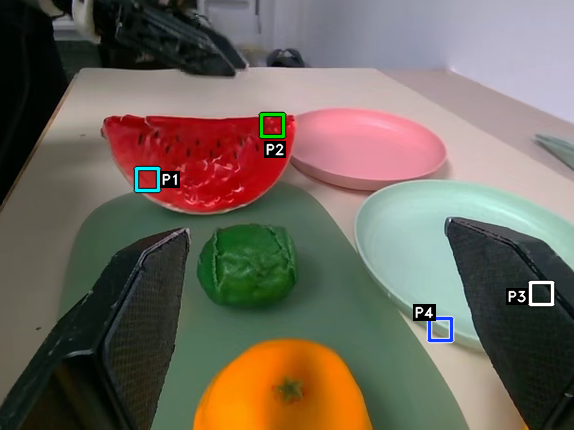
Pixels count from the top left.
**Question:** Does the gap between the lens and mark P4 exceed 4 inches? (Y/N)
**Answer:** Y

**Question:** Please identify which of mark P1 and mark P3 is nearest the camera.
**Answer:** mark P3

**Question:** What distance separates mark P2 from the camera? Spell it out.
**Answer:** thirteen inches

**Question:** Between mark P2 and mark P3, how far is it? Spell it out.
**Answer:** eleven inches

